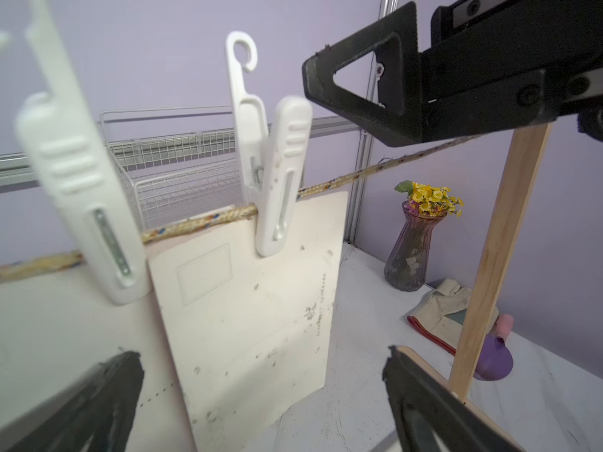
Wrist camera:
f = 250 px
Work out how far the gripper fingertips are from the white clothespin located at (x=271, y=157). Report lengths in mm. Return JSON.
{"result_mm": 71}

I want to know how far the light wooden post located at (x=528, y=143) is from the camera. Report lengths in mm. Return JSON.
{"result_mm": 279}

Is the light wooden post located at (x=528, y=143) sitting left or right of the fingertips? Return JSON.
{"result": "right"}

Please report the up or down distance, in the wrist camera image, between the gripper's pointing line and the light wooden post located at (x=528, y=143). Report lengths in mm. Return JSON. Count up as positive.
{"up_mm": 35}

